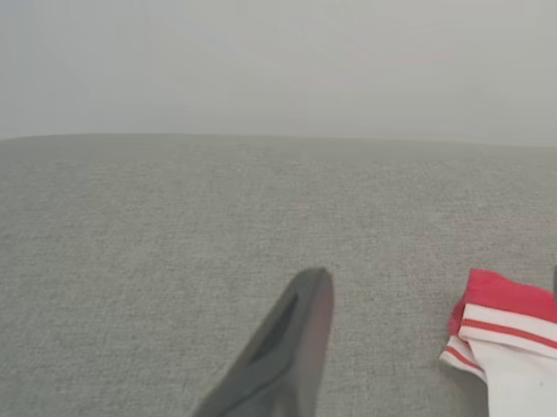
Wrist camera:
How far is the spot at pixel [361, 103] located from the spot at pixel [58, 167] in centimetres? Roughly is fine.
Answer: Around 37 cm.
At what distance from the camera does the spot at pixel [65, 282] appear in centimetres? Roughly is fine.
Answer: Around 34 cm.
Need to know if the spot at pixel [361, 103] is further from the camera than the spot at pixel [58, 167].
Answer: Yes.
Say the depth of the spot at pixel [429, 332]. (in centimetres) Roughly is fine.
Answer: Around 27 cm.
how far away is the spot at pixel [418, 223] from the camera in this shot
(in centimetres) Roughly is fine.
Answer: Around 35 cm.
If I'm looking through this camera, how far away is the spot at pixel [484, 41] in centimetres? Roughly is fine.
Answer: Around 64 cm.
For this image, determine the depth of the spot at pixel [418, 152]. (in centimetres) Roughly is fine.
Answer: Around 44 cm.
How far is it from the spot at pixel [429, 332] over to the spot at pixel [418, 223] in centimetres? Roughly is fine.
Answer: Around 9 cm.
